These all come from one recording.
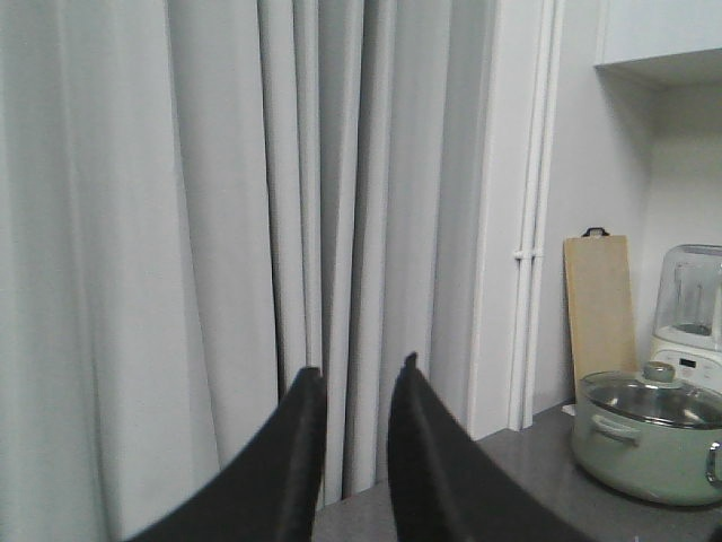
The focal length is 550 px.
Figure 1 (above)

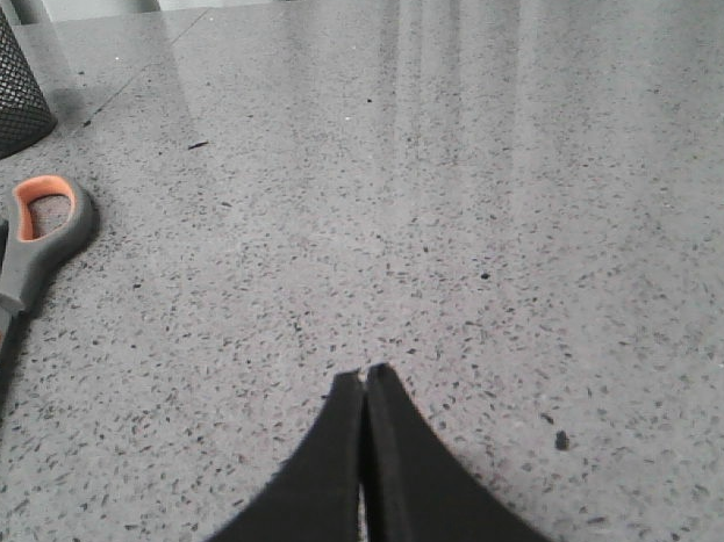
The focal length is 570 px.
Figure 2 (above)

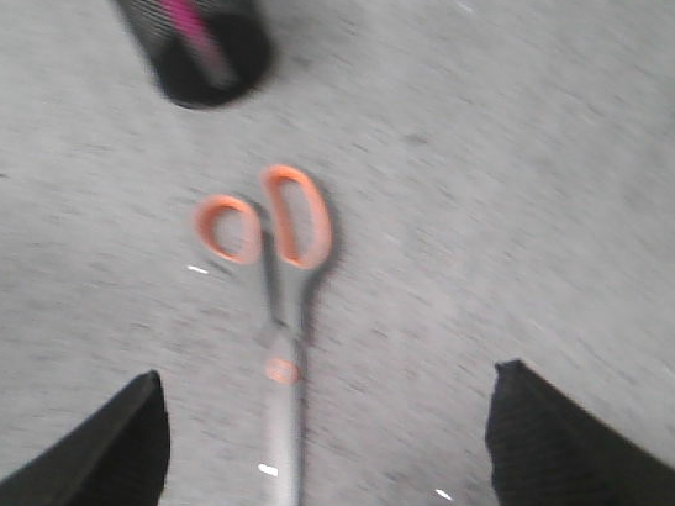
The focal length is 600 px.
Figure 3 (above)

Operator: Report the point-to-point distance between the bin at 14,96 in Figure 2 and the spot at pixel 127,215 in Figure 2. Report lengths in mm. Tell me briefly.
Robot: approx 137 millimeters
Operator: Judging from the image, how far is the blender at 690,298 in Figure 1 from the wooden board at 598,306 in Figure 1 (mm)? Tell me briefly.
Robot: Straight line: 197 millimeters.
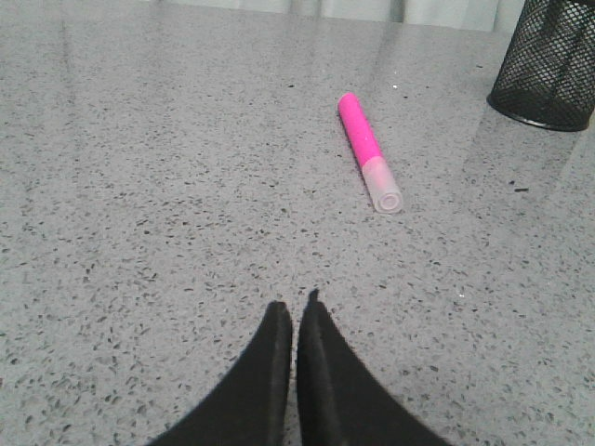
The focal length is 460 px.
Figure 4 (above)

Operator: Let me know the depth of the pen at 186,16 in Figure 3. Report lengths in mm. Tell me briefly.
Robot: Looks like 326 millimeters.
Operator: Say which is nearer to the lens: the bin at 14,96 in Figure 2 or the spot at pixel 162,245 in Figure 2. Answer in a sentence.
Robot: The closer one is the spot at pixel 162,245 in Figure 2.
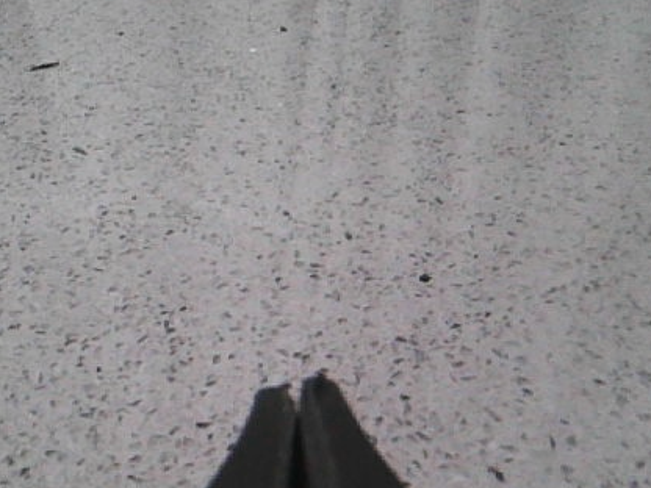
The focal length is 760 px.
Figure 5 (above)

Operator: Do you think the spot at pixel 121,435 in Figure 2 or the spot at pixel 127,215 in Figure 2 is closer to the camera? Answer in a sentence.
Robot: The closer one is the spot at pixel 121,435 in Figure 2.
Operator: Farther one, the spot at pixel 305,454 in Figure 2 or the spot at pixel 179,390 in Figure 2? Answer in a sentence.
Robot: The spot at pixel 179,390 in Figure 2 is more distant.
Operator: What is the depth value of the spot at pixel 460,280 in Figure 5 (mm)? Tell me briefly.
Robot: Depth: 210 millimeters.
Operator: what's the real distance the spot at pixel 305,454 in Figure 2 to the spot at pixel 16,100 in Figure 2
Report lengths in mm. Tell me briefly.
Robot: Close to 346 millimeters.
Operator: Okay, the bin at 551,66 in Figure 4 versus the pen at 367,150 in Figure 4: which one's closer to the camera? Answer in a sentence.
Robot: Pretty sure it's the pen.
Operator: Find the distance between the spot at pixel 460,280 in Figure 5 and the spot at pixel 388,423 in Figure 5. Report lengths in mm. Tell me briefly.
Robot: 53 millimeters or so.
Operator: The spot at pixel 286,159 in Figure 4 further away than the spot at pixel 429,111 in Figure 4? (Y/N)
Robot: N
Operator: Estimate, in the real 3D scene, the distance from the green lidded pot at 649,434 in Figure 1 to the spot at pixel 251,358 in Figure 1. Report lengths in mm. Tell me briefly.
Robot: Somewhere around 589 millimeters.
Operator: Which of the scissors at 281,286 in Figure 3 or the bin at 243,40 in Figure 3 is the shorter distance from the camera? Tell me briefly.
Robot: Closer: the scissors
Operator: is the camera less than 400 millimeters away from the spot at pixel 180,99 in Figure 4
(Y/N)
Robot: Y
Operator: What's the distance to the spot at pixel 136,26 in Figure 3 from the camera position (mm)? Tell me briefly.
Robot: 334 millimeters from the camera.
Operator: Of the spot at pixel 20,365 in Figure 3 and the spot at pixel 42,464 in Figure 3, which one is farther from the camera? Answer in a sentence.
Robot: The spot at pixel 20,365 in Figure 3 lies farther out.
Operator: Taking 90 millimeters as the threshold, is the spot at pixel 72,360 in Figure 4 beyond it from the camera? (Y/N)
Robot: Y
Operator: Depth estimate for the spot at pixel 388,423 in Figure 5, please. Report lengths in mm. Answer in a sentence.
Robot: The depth is 172 millimeters.
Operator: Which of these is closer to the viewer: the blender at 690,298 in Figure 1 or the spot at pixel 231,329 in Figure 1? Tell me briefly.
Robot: Should be the spot at pixel 231,329 in Figure 1.
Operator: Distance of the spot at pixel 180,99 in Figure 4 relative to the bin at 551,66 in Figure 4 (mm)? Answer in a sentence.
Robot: It's about 275 millimeters.
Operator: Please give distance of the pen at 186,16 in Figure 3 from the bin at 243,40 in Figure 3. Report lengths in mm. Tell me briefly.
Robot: Just about 44 millimeters.
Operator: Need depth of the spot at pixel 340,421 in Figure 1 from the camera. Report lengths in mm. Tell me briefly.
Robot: Depth: 871 millimeters.
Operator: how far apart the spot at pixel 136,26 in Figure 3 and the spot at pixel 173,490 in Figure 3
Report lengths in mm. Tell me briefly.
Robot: About 243 millimeters.
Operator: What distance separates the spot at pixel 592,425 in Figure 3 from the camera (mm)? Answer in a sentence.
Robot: That's 90 millimeters.
